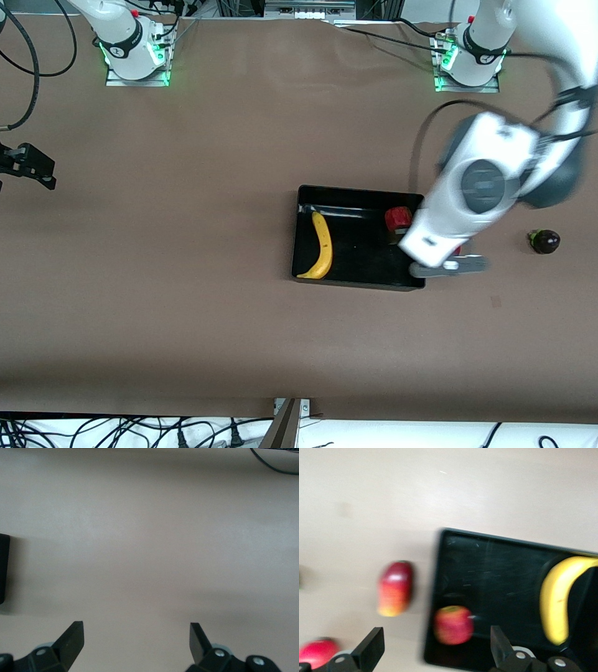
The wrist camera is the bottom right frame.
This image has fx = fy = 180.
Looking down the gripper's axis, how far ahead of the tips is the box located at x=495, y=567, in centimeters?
21.0cm more.
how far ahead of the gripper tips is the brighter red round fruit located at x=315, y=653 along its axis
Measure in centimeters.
Approximately 20.7cm.
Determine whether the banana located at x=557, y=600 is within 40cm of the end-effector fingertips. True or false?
true
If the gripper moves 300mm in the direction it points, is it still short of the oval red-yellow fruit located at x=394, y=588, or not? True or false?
false
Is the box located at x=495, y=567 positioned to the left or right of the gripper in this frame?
Pretty sure it's right.
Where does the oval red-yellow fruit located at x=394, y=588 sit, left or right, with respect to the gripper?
Left, judging by the image.
